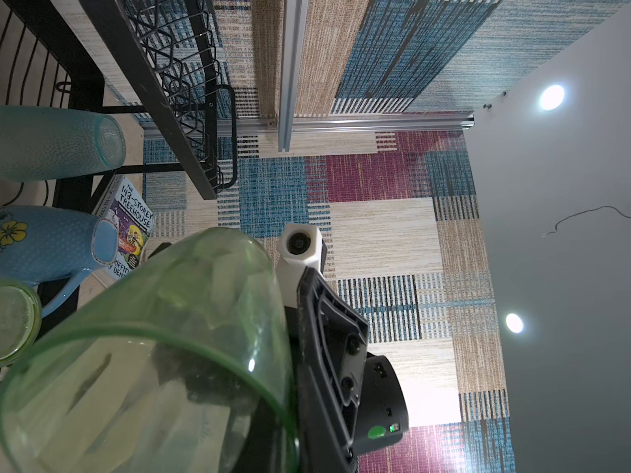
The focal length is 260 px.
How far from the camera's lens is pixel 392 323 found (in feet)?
2.458

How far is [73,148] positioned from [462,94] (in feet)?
2.695

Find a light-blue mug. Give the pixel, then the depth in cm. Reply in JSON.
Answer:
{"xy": [44, 241], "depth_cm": 24.8}

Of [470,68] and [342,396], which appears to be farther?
[470,68]

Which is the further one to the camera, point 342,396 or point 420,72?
point 420,72

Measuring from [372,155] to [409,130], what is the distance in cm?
14.0

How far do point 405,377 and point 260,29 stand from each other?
826 mm

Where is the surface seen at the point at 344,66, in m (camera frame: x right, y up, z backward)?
(0.060, 0.344, -0.570)

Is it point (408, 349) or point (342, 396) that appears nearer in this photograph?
point (342, 396)

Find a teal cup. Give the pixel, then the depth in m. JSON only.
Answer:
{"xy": [44, 140], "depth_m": 0.250}

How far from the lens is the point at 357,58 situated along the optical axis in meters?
0.553

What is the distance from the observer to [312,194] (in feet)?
2.495

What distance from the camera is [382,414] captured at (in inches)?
8.70

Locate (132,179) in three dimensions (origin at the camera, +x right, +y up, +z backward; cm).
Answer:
(-42.9, 12.5, -58.0)

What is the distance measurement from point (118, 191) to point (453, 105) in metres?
0.854

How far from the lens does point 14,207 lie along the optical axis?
0.256 m

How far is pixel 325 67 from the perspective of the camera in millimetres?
568

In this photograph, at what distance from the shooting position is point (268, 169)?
751 mm

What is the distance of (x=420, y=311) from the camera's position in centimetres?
76.4
